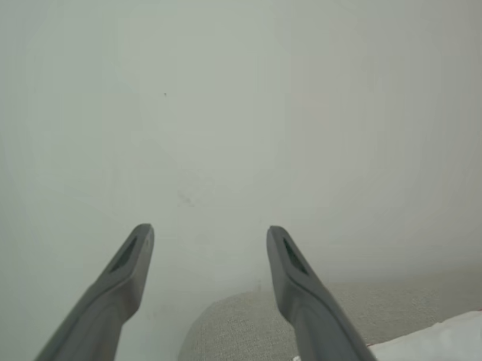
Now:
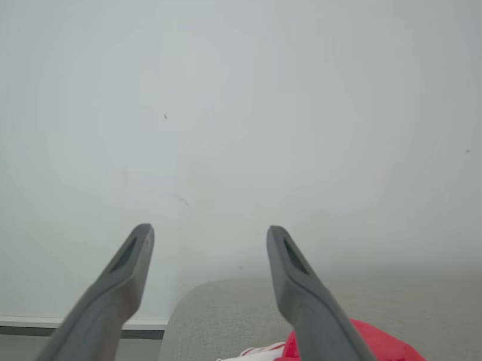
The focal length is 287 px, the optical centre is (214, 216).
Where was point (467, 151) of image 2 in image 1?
[453, 113]
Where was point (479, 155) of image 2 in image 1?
[464, 117]
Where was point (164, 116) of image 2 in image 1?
[124, 78]
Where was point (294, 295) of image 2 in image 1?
on the gripper
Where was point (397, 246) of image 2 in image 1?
[396, 229]
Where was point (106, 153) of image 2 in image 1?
[48, 130]
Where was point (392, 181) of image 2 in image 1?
[385, 151]
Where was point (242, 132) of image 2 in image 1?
[218, 97]
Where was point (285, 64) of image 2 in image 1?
[263, 15]
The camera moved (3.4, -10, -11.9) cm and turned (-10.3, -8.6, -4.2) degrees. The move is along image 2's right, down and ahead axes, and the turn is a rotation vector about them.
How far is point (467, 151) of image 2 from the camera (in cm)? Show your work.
In image 1: (453, 113)
Lens distortion: too large to triangulate
Estimated depth ≈ 47.6 cm
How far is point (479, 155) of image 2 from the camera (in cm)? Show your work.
In image 1: (464, 117)
Lens distortion: too large to triangulate
Estimated depth ≈ 47.7 cm
